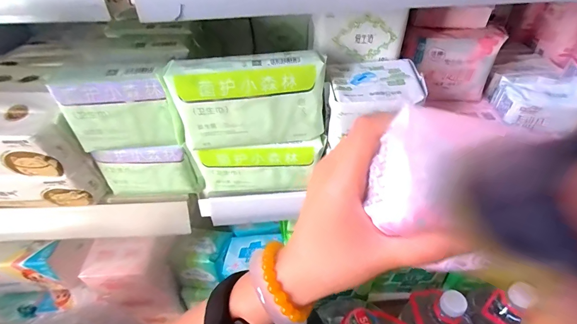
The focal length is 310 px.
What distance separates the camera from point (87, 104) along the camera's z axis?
325 millimetres

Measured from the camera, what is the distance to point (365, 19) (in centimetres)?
31.7

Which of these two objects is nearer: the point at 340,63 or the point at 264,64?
the point at 264,64

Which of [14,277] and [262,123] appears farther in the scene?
[14,277]

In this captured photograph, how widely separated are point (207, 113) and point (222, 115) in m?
0.015

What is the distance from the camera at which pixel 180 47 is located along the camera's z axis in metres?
0.376

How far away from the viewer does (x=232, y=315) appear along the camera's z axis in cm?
22.4

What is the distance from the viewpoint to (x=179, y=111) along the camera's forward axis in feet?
1.045

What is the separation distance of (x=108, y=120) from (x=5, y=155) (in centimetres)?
11.6

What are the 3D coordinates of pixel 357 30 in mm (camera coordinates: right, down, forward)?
(71, -136, 323)

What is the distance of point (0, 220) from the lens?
0.451 meters

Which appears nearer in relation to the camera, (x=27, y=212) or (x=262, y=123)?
(x=262, y=123)

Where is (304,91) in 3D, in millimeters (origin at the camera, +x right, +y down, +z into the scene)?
(16, -71, 317)

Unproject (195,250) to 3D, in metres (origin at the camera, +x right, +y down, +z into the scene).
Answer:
(-0.144, 0.138, 0.493)

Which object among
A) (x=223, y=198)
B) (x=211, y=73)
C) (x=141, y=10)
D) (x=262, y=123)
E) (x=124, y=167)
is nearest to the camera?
(x=141, y=10)

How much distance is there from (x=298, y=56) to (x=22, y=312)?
60.9 centimetres

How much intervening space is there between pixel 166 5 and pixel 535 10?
511 millimetres

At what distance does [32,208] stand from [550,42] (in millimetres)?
747

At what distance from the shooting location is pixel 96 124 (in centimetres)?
34.4

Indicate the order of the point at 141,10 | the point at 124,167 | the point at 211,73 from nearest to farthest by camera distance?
the point at 141,10 → the point at 211,73 → the point at 124,167

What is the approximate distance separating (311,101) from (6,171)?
0.357 metres

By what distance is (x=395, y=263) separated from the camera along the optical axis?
0.175 metres

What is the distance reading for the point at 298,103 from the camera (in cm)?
32.6
